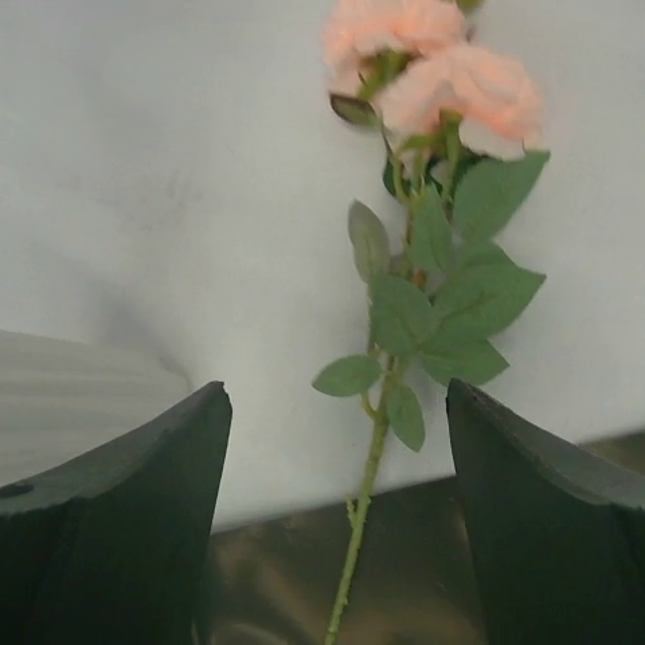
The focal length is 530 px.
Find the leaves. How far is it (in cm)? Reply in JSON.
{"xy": [449, 316], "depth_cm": 25.4}
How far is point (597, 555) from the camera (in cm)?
6.2
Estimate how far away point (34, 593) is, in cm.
5.8
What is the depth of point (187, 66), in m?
0.330
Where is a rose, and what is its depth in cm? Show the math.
Position in the image: (461, 88)
Edge pixels: (388, 86), (541, 97)
Apparent span = √((541 - 388)² + (97 - 86)²) = 153 px
Physical span ≈ 6.9 cm
Depth = focal length × physical span / apparent span = 530 × 6.9 / 153 = 23.9 cm
